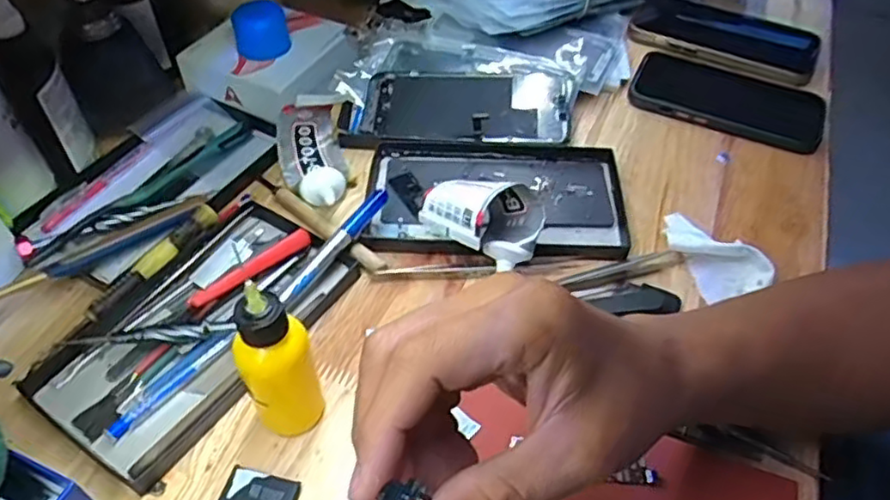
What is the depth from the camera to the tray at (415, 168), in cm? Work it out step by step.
Edge pixels: (366, 194), (624, 204)
Real size across the view ~ 18.1 cm
Apparent size = sqrt((624 - 366)**2 + (204 - 194)**2) = 258 px
Focal length ~ 650 px
Distance from the camera = focal length * real size / apparent size = 650 * 18.1 / 258 = 45.6 cm
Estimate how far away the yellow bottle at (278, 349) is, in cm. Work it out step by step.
Edge pixels: (251, 281), (290, 437)
Real size across the view ~ 7.8 cm
Apparent size = sqrt((290 - 251)**2 + (437 - 281)**2) = 161 px
Distance from the camera = focal length * real size / apparent size = 650 * 7.8 / 161 = 31.5 cm
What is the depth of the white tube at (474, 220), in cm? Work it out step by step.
Edge pixels: (417, 217), (546, 217)
Real size across the view ~ 8.1 cm
Apparent size = 546 - 417 = 129 px
Distance from the camera = focal length * real size / apparent size = 650 * 8.1 / 129 = 40.8 cm
